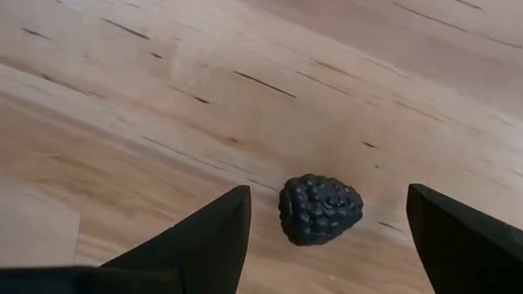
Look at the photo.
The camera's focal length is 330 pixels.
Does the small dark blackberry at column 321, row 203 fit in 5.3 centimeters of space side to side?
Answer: yes
